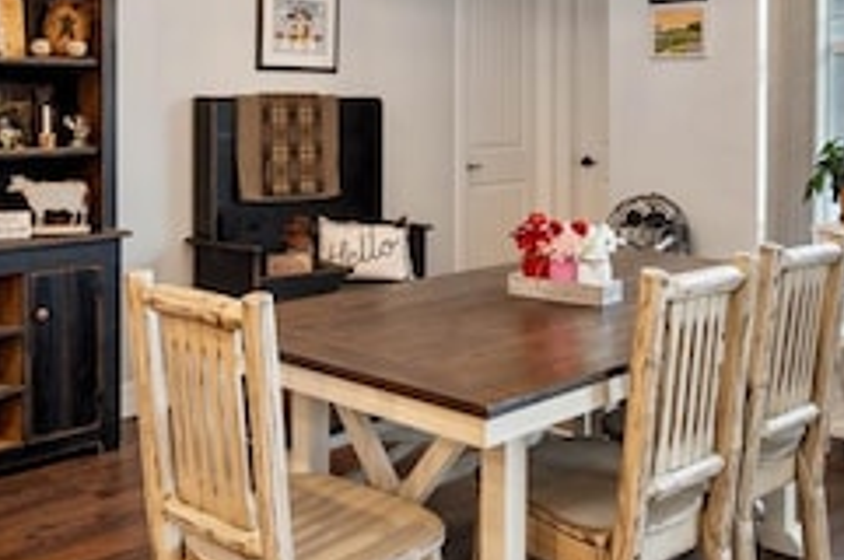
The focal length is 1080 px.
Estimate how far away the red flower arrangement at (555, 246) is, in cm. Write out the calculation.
Edge pixels: (511, 234), (588, 234)
Actual size ≈ 20.5 cm
Apparent size = 588 − 511 = 77 px
Distance = focal length × actual size ÷ apparent size = 1080 × 20.5 ÷ 77 = 287.5 cm
